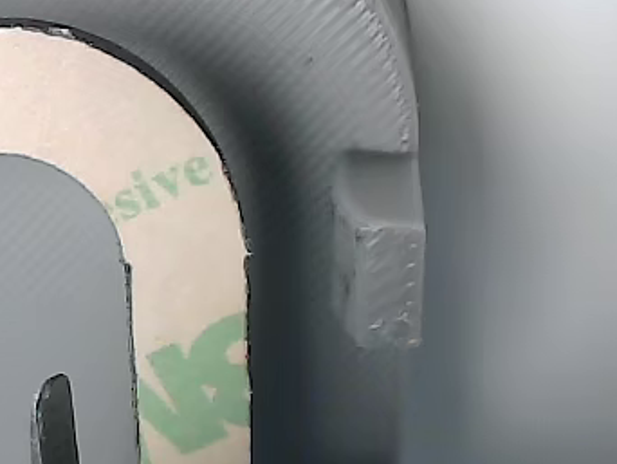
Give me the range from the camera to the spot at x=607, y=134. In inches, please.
7.0
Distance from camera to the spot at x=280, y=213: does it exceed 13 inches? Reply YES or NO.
NO
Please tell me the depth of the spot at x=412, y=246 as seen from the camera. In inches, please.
4.4
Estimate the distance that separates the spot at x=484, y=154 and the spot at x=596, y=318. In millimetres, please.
32
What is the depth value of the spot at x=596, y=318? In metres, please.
0.190
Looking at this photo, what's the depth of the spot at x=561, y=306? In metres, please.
0.189
